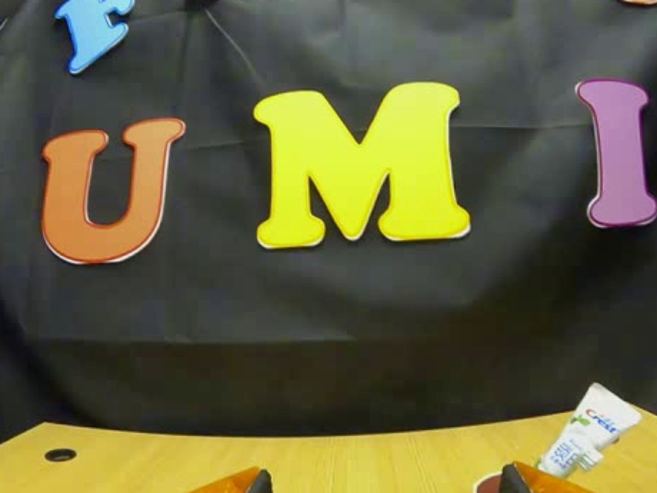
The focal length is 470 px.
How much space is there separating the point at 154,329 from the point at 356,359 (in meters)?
0.280

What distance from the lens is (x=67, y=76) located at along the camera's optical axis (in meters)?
0.539

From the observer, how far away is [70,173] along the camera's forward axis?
1.861ft

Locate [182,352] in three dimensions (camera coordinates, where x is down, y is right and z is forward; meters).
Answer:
(0.159, -0.204, 0.588)

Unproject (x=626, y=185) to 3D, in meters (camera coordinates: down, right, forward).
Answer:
(-0.103, 0.388, 0.508)

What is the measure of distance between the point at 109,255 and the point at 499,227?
52.2 cm

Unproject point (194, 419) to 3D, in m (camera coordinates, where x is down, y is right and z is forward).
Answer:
(0.277, -0.201, 0.599)

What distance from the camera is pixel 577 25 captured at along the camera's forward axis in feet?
1.706

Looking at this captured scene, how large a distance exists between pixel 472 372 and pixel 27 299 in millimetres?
666

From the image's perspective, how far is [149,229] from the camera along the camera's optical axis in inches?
22.67

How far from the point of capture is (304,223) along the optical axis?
57.3 cm

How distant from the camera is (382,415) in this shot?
0.591 metres

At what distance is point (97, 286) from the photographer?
1.925 ft

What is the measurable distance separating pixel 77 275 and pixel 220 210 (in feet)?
0.784

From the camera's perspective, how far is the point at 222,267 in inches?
22.97

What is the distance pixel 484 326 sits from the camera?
56.4 cm

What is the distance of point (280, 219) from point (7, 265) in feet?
1.383

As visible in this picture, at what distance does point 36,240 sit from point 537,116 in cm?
72.9
